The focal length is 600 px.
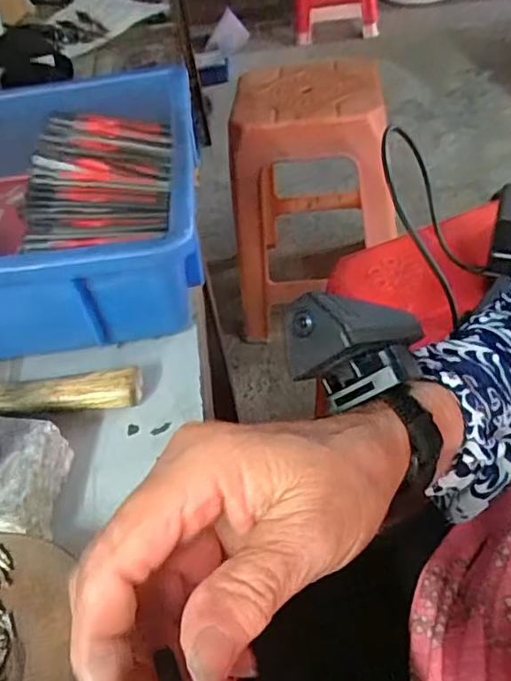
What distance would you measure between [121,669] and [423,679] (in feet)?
0.745

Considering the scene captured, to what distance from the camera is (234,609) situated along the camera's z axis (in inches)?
6.28

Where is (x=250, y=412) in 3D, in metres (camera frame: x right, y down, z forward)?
(-0.009, 0.150, 1.242)

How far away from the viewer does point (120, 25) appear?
0.977m

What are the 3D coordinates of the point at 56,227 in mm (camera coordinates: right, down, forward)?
(-144, -81, 450)

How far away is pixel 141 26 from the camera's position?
0.958m

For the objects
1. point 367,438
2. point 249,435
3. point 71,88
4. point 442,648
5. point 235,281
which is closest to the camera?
point 249,435

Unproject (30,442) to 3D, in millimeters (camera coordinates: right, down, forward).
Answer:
(-111, 51, 302)

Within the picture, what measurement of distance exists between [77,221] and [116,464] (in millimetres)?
209

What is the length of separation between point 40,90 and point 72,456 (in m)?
0.366

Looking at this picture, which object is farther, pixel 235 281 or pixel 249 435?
pixel 235 281

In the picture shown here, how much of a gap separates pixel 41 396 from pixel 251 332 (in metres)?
1.030

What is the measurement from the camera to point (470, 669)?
27.9 cm

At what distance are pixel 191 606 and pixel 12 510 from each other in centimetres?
14.5

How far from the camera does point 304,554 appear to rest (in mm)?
173

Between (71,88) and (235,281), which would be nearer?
(71,88)

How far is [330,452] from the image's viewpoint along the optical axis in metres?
0.194

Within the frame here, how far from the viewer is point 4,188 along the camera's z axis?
0.576m

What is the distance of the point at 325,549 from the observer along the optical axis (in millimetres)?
176

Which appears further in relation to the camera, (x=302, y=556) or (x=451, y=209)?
(x=451, y=209)

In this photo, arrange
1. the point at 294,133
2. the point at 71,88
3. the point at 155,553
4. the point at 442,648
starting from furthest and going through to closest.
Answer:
the point at 294,133
the point at 71,88
the point at 442,648
the point at 155,553

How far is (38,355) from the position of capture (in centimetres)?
39.3

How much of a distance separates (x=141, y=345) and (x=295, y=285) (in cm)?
95.7
